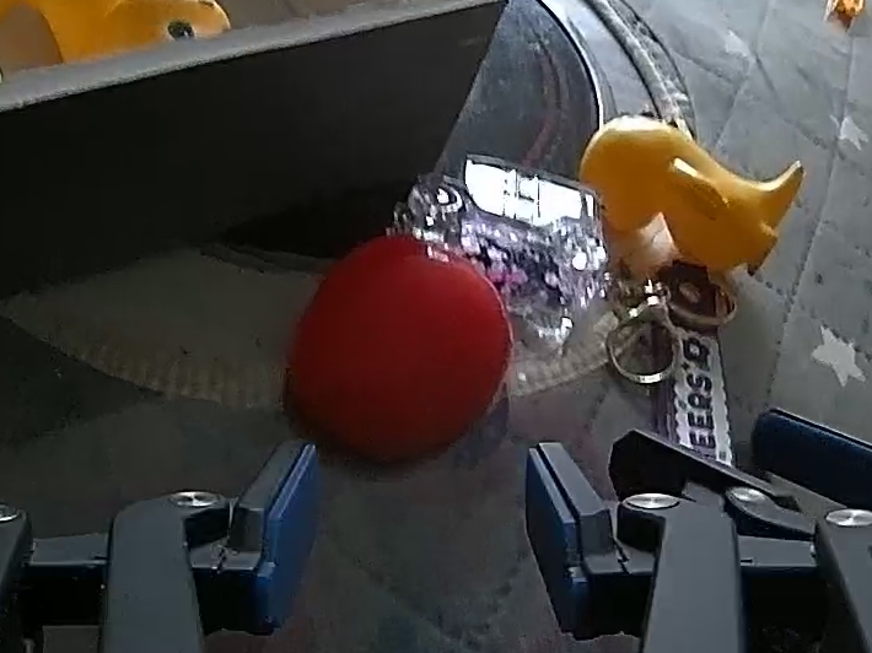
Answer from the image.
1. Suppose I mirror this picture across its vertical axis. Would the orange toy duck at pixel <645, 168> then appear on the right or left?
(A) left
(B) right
A
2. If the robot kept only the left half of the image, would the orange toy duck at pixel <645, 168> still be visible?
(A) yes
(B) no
B
